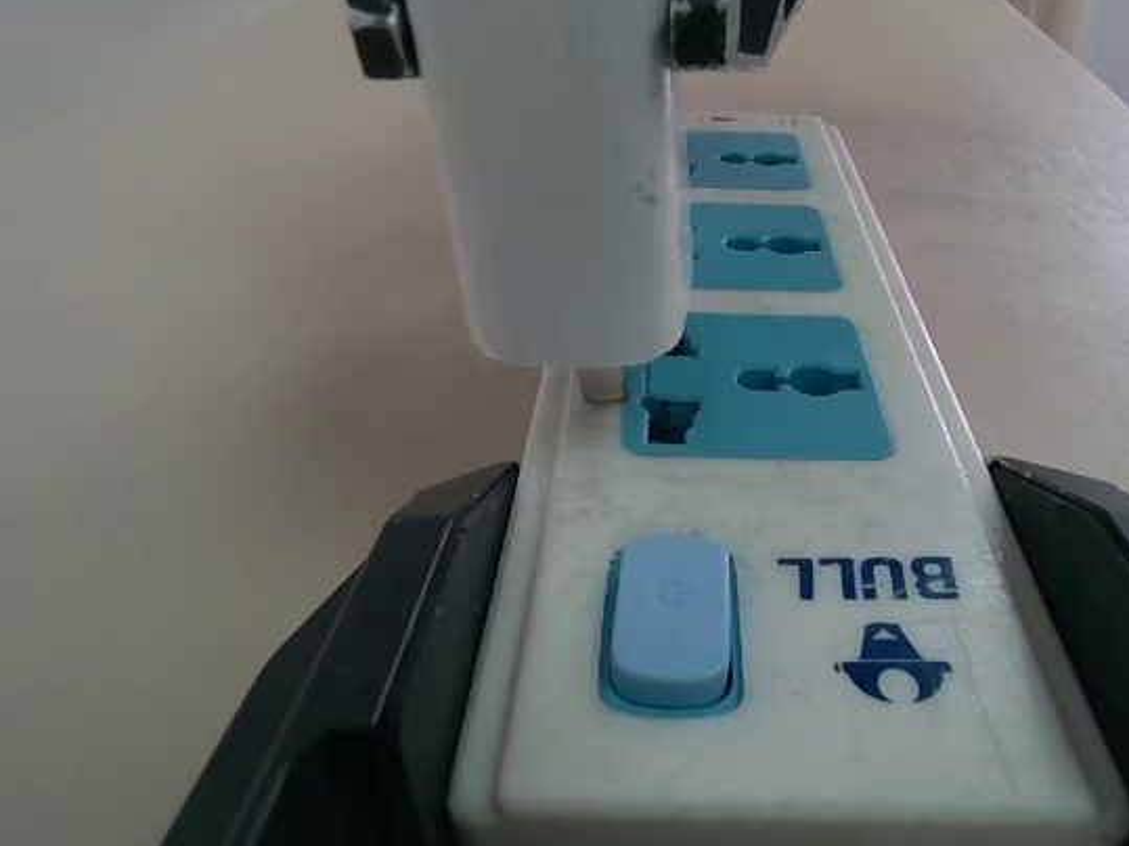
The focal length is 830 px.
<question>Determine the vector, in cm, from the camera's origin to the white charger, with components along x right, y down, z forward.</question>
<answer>(-1.0, -2.4, 6.9)</answer>
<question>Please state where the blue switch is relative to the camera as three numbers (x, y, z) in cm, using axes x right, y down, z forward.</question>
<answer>(0.0, 1.8, 7.6)</answer>
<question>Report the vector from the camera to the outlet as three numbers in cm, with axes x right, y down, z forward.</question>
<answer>(1.3, -0.7, 11.5)</answer>
